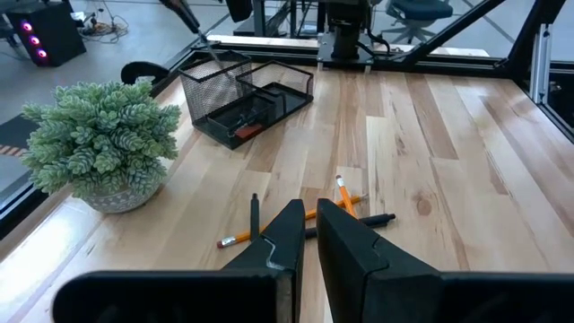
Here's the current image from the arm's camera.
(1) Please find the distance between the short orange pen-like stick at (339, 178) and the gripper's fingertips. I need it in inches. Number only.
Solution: 11.1
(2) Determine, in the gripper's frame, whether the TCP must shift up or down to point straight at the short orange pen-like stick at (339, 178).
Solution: down
